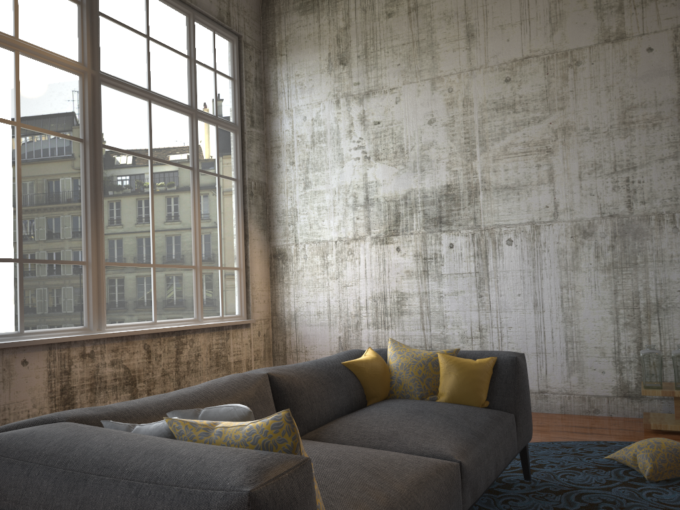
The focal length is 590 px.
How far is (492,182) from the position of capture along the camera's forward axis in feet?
19.7

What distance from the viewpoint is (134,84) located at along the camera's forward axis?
553 centimetres

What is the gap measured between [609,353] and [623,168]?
173cm

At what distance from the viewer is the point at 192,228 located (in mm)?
6150

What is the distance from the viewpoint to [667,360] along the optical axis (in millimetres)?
5278

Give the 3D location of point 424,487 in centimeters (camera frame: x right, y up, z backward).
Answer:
(32, -80, -221)

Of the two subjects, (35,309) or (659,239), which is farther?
(659,239)

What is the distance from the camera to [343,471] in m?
2.15

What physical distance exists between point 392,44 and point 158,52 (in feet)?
8.26

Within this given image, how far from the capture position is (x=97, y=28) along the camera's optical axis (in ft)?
16.8

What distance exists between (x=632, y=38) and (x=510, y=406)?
3.95 meters

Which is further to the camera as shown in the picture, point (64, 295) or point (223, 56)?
point (223, 56)

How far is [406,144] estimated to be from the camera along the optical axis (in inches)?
254

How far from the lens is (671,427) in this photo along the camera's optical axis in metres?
4.72

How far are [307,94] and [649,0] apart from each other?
3.64 m

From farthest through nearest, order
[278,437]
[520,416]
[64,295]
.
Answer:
[64,295]
[520,416]
[278,437]

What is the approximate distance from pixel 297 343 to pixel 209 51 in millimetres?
3479

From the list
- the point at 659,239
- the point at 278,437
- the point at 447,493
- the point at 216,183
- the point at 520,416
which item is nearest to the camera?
the point at 278,437

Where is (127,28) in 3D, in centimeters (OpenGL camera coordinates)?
(-198, 229, -548)

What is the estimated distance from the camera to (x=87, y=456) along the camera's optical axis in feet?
5.25

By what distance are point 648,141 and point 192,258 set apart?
4540 millimetres

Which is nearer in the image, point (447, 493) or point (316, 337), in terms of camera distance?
point (447, 493)

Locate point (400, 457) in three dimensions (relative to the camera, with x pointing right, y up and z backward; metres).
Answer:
(0.25, -0.75, -2.41)
